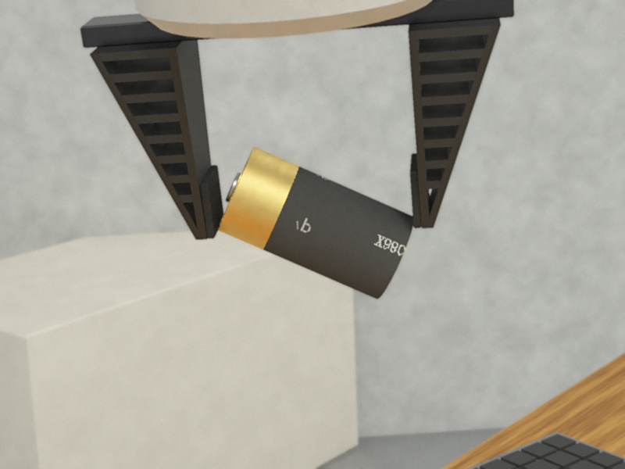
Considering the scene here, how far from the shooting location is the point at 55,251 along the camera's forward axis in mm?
2492

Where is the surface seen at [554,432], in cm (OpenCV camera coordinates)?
(16.2, 13.3, 80.6)

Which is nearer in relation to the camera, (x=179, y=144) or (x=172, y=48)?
(x=172, y=48)

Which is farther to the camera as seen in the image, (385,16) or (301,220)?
(301,220)

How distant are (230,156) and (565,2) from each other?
78.5 centimetres

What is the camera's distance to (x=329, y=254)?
33.2cm

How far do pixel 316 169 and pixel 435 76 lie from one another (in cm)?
229.6

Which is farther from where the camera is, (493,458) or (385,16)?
(493,458)

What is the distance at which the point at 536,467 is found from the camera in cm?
74.8

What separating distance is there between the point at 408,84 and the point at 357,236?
227.6 centimetres

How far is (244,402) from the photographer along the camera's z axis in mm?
2393

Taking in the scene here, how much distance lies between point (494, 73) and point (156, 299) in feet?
3.006

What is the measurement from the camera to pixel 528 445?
2.585 ft

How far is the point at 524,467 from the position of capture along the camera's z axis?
2.458 ft

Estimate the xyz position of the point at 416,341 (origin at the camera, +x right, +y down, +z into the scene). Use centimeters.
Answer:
(23.4, 24.3, 271.5)

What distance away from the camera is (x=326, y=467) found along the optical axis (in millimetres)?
2607

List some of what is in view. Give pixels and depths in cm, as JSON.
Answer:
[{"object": "battery", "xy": [316, 223], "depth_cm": 33.0}]

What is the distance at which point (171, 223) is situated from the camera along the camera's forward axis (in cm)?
260.9
